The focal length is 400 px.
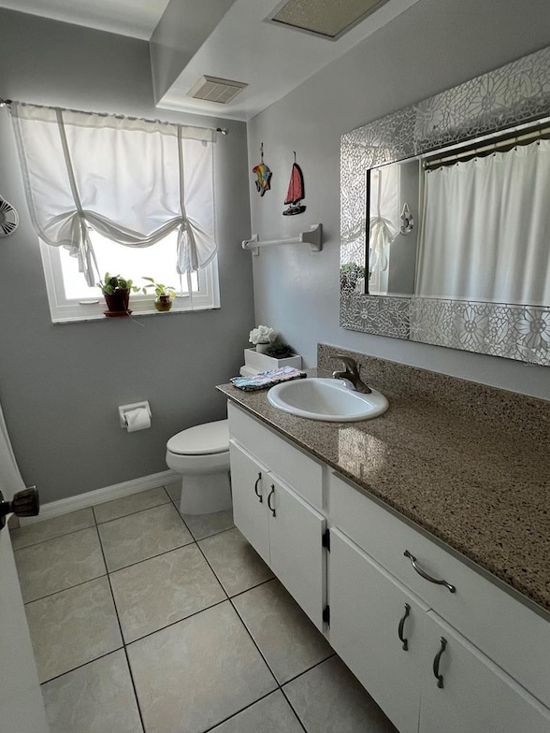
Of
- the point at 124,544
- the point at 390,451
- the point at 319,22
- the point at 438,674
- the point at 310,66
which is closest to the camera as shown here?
the point at 438,674

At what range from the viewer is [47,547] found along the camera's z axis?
203 centimetres

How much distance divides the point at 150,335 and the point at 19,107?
1217 mm

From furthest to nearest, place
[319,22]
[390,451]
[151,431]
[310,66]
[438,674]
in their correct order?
[151,431] → [310,66] → [319,22] → [390,451] → [438,674]

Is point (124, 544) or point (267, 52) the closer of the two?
point (267, 52)

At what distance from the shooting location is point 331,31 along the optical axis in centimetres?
144

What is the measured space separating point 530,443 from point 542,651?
2.03 feet

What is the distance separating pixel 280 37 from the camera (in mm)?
1456

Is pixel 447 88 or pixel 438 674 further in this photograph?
pixel 447 88

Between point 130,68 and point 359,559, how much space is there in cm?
244

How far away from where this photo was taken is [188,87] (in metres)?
1.88

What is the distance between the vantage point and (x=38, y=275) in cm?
199

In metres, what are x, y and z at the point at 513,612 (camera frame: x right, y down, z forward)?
(0.43, 0.45, 0.74)

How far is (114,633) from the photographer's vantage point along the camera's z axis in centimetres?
155

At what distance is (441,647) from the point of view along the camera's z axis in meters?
0.88

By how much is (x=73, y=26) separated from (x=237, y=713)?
9.47 feet

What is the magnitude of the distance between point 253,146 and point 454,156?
1399 millimetres

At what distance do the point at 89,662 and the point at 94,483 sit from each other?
1.06 metres

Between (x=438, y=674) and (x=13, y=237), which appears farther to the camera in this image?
(x=13, y=237)

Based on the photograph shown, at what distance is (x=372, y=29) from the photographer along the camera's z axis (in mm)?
1429

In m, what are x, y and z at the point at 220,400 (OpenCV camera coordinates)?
(-0.37, 0.23, 2.66)

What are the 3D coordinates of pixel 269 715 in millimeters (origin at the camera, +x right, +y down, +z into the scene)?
(-17, 1096, 1266)

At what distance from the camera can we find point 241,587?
1748mm
